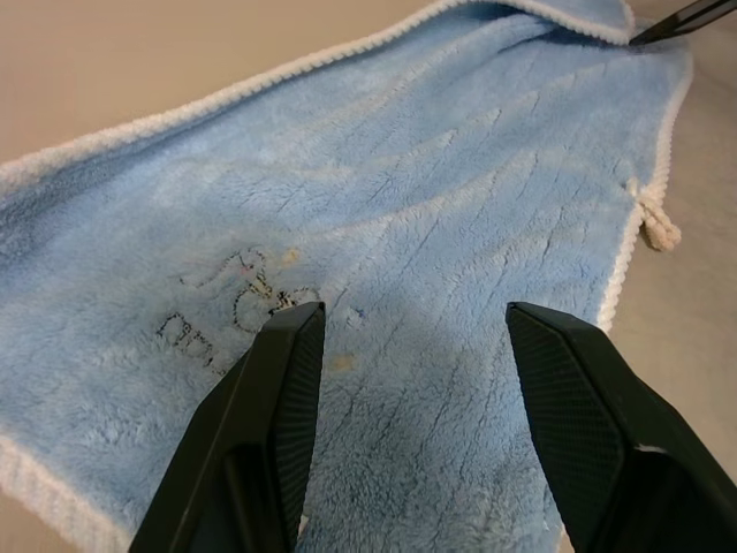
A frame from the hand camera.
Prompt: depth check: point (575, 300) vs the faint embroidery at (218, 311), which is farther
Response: point (575, 300)

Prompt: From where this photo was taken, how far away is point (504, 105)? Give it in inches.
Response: 9.1

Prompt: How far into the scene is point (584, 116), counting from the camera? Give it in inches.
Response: 9.5

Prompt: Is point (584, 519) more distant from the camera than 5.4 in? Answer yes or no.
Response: No.

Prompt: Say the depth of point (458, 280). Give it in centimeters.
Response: 16.1

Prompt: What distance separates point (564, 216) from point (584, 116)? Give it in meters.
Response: 0.084

